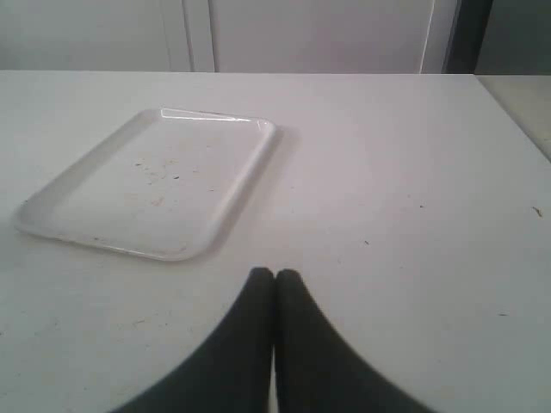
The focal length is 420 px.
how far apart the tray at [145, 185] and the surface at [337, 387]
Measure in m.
0.407 m

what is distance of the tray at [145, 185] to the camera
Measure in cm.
44.5 cm

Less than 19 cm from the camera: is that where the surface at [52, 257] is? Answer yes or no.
no

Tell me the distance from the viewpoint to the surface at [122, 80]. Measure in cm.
70.7 cm

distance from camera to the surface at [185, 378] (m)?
0.067 m

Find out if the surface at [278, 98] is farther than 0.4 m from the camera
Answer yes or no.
yes

